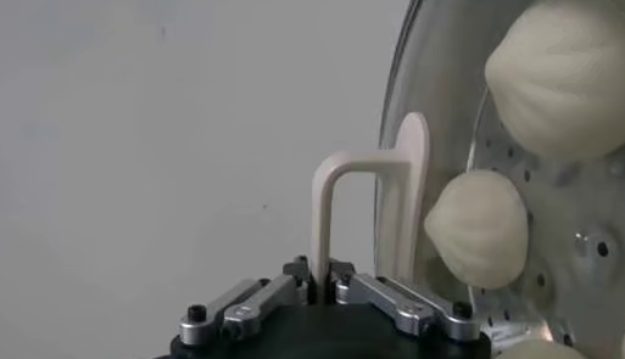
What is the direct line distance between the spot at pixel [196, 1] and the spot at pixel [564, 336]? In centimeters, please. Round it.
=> 50 centimeters.
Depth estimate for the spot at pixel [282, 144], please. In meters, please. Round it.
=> 0.53 meters.
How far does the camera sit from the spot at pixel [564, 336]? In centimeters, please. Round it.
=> 22 centimeters.
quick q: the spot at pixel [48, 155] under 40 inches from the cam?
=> Yep.
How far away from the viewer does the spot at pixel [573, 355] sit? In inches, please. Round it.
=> 8 inches.
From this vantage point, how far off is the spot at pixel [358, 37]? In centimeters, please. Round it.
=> 52 centimeters.
